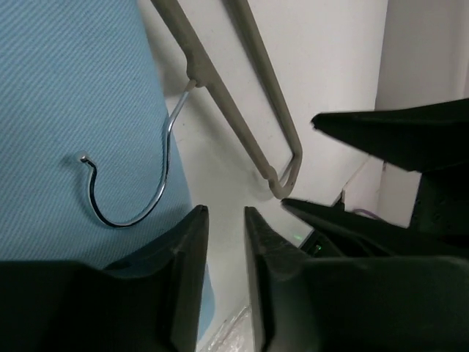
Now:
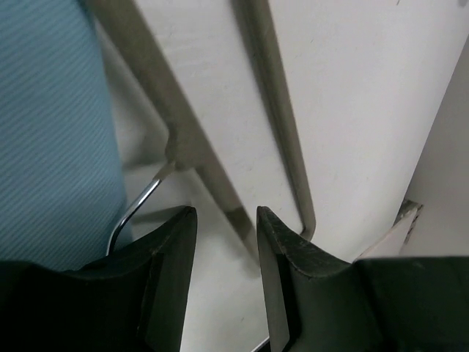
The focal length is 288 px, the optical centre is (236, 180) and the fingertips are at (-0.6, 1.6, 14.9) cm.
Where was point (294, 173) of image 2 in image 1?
[276, 101]
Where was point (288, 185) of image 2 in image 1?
[273, 113]
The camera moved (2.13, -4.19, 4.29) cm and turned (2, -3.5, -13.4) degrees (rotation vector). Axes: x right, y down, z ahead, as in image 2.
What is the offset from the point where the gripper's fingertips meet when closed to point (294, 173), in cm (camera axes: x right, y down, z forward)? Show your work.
Match in image 1: (276, 101)
Lens distortion: small
With the camera's turn undone = (276, 101) rotated by (-2, 3.5, 13.4) degrees = (310, 124)
Shift in y = 124 − 173 = -49 px
Pixels from centre = 124 − 180 = -56 px
Depth = (focal length × move down − pixels from centre × move ahead) ÷ shift = (288 × (-4.19) − (-56) × 4.29) ÷ (-49) = (-1206.72 − (-240.24)) ÷ (-49) = -966.48 ÷ (-49) = 19.7 cm
Right of the camera = (x − centre x) × depth ÷ focal length = (294 − 236) × 19.7 ÷ 288 = 4.0 cm
Down from the camera = (y − centre y) × depth ÷ focal length = (173 − 180) × 19.7 ÷ 288 = -0.5 cm
Offset = (right, down, depth) − fingertips = (4.0, -0.5, 19.7) − (-0.6, 1.6, 14.9) = (4.6, -2.1, 4.8) cm
Between the fingers? no
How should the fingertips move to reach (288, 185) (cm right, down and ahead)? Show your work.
Match in image 1: (273, 113)
Lens distortion: small
With the camera's turn undone = (273, 113) rotated by (-2, 3.5, 13.4) degrees = (304, 135)
Shift in y = 135 − 185 = -50 px
Pixels from centre = 135 − 180 = -45 px
Depth = (focal length × move down − pixels from centre × move ahead) ÷ shift = (288 × (-4.19) − (-45) × 4.29) ÷ (-50) = (-1206.72 − (-193.05)) ÷ (-50) = -1013.67 ÷ (-50) = 20.3 cm
Right of the camera = (x − centre x) × depth ÷ focal length = (288 − 236) × 20.3 ÷ 288 = 3.7 cm
Down from the camera = (y − centre y) × depth ÷ focal length = (185 − 180) × 20.3 ÷ 288 = 0.4 cm
Offset = (right, down, depth) − fingertips = (3.7, 0.4, 20.3) − (-0.6, 1.6, 14.9) = (4.3, -1.2, 5.4) cm
Between the fingers? no
